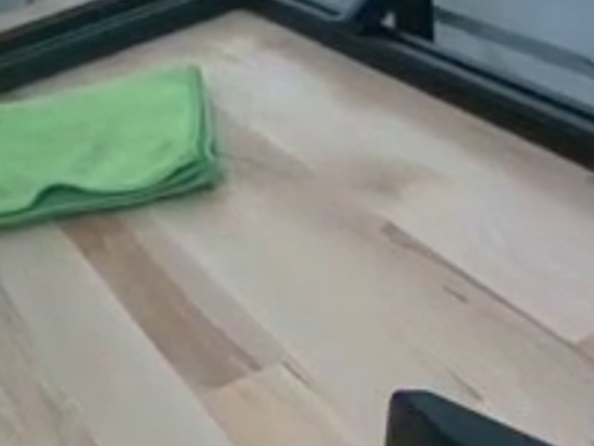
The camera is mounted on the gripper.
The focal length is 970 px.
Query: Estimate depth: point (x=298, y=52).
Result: 66.5 centimeters
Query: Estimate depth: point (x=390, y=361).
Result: 39.2 centimeters
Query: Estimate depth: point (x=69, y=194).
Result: 51.1 centimeters
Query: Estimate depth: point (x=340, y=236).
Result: 47.0 centimeters
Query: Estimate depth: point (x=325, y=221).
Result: 48.4 centimeters
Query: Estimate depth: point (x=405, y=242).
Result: 46.2 centimeters
